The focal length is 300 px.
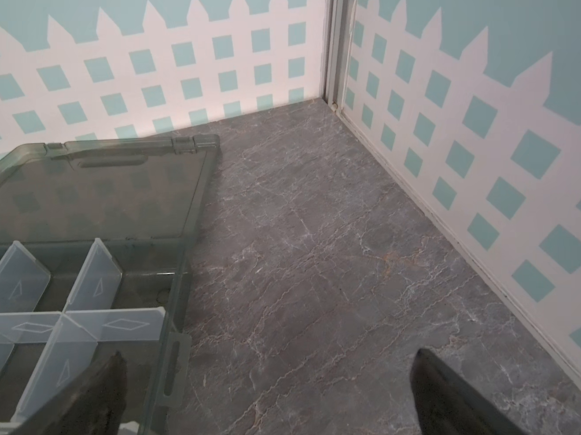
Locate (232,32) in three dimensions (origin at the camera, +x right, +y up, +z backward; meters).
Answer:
(-0.088, 0.261, -0.428)

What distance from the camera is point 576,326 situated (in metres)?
0.279

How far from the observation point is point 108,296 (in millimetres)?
258

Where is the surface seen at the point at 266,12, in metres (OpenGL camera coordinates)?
(-0.037, 0.288, -0.428)

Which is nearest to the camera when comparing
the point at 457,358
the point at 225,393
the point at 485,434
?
the point at 485,434

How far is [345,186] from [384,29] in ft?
0.682

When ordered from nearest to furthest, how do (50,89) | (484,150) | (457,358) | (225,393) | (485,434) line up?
(485,434)
(225,393)
(457,358)
(484,150)
(50,89)

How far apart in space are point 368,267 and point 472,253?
0.491ft

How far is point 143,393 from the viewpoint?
22.4cm

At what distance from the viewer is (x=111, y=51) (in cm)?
38.6

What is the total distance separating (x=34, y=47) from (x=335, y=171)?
42.0 centimetres

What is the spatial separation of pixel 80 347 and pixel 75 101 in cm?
35.4

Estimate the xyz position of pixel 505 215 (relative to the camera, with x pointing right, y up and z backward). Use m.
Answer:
(0.211, 0.002, -0.311)

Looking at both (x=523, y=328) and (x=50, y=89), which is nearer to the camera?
(x=523, y=328)

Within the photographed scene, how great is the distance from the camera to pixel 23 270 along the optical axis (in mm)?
247

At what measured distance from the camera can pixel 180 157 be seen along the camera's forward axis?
0.401 m

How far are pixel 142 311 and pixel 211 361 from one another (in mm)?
71

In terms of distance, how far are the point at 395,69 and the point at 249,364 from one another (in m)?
0.374

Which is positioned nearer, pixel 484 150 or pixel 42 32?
pixel 484 150

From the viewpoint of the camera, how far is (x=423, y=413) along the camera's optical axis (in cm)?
9.4

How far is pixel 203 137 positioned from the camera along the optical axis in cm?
41.4

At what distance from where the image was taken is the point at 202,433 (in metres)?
0.213

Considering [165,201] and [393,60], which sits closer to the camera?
[165,201]
